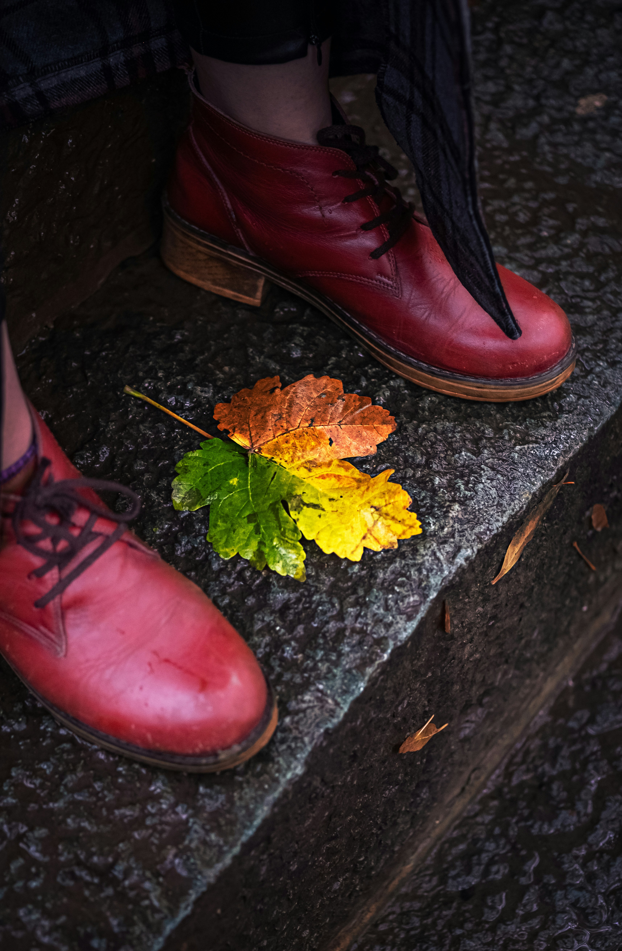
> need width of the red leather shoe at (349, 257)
0.086 metres
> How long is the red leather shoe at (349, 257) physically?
0.244 metres
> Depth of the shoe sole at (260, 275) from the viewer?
0.575 metres
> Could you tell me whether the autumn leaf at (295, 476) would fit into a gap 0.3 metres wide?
Yes
